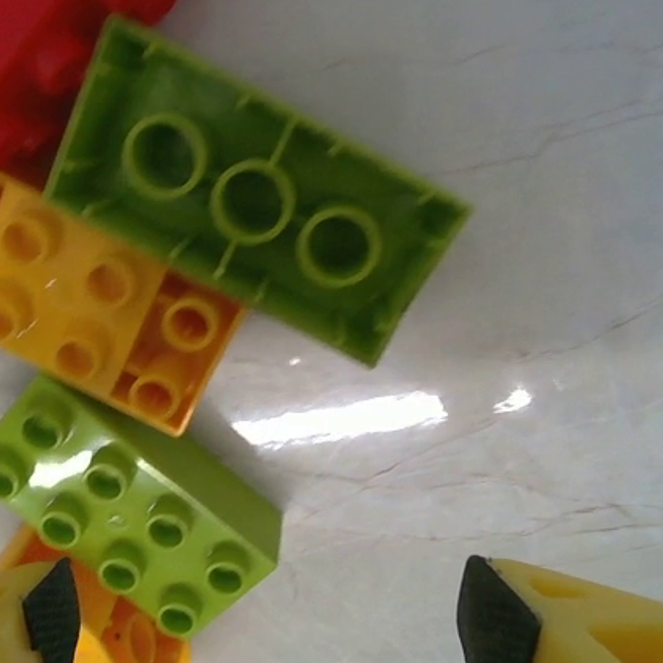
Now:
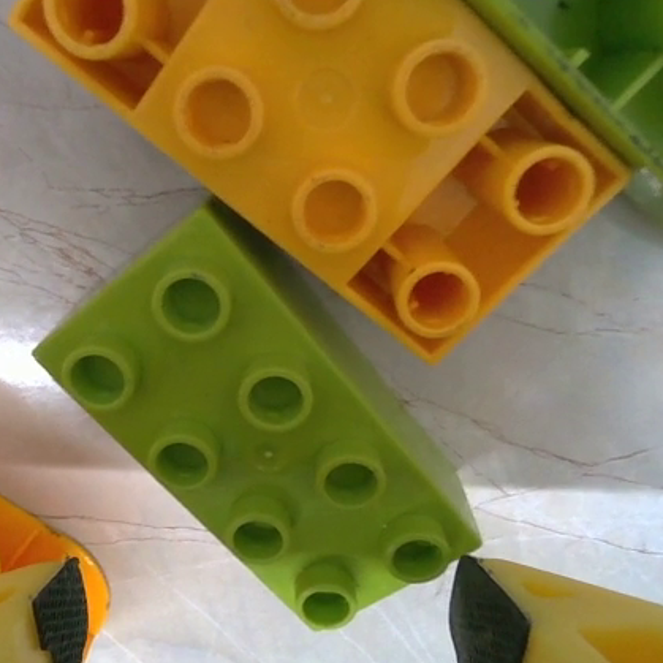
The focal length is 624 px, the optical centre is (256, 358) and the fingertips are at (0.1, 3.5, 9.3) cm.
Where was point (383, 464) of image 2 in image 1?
[182, 518]
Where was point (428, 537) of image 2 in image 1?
[224, 565]
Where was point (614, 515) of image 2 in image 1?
[400, 513]
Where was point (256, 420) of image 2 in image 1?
[96, 498]
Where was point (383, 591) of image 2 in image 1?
[220, 604]
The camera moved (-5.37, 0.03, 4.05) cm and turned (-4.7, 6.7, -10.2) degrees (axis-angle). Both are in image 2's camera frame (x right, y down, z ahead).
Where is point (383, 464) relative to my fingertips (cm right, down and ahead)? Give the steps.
Match in image 1: (182, 518)
Lens distortion: small
With the camera's turn undone = (182, 518) rotated by (4.7, -6.7, 10.2) degrees = (86, 446)
Disparity in x = 86 - 383 = -297 px
Pixels from centre = 86 - 256 = -170 px
Depth = (focal length * move right - pixels from centre * move ahead) / disparity = (624 * (-5.37) - (-170) * 4.05) / (-297) = (-3350.88 - (-688.5)) / (-297) = -2662.38 / (-297) = 9.0 cm
Right of the camera = (x - centre x) * depth / focal length = (383 - 256) * 9.0 / 624 = 1.8 cm
Down from the camera = (y - centre y) * depth / focal length = (464 - 358) * 9.0 / 624 = 1.5 cm
Offset = (right, down, depth) - fingertips = (1.8, 1.5, 9.0) - (0.1, 3.5, 9.3) = (1.7, -2.0, -0.3) cm
Between the fingers? no
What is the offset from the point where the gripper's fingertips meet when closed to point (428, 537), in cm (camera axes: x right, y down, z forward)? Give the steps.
Match in image 1: (224, 565)
Lens distortion: small
With the camera's turn undone = (224, 565) rotated by (4.7, -6.7, 10.2) degrees = (120, 497)
Disparity in x = 120 - 428 = -308 px
Pixels from centre = 120 - 256 = -136 px
Depth = (focal length * move right - pixels from centre * move ahead) / disparity = (624 * (-5.37) - (-136) * 4.05) / (-308) = (-3350.88 - (-550.8)) / (-308) = -2800.08 / (-308) = 9.1 cm
Right of the camera = (x - centre x) * depth / focal length = (428 - 256) * 9.1 / 624 = 2.5 cm
Down from the camera = (y - centre y) * depth / focal length = (537 - 358) * 9.1 / 624 = 2.6 cm
Offset = (right, down, depth) - fingertips = (2.5, 2.6, 9.1) - (0.1, 3.5, 9.3) = (2.4, -0.9, -0.2) cm
Between the fingers? maybe
